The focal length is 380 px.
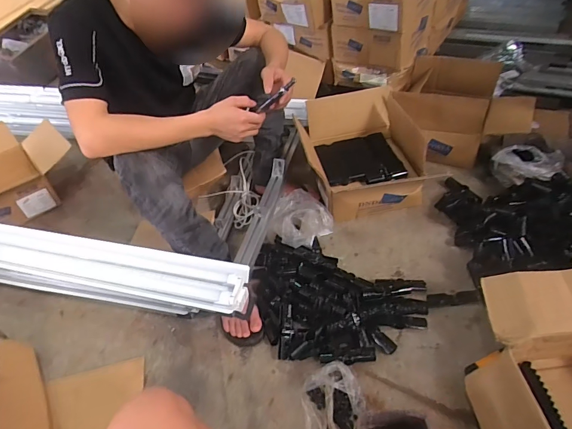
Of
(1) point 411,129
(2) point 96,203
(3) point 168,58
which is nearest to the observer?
(3) point 168,58

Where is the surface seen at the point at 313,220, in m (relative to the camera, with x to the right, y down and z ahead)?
(0.078, 0.018, 1.076)

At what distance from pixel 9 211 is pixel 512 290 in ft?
4.97

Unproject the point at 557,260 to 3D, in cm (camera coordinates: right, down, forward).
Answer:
(73.6, 12.4, 102.5)

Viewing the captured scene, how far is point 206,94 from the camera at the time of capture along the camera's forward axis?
1.21 meters

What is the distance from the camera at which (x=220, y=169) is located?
1.32 m

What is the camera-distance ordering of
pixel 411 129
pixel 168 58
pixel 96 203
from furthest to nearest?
pixel 96 203, pixel 411 129, pixel 168 58

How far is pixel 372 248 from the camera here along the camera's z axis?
1.13 meters

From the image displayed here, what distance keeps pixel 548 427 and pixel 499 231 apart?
564mm

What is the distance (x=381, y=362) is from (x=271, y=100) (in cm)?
66.1

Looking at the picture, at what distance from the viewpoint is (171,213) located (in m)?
0.88

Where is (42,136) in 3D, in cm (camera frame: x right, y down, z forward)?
(-97.9, -31.4, 152.6)

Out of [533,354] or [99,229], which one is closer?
[533,354]

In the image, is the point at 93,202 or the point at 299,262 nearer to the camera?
the point at 299,262

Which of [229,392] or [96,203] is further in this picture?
[96,203]

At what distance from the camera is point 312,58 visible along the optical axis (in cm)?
162.9

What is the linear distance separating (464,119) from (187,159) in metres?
1.00

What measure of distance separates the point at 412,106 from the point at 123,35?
1203 millimetres

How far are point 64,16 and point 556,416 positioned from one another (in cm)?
134.8

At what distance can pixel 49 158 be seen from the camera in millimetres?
1528

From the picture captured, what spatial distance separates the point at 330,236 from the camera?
46.84 inches

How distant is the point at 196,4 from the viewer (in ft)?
3.07

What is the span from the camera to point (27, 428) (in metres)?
0.80
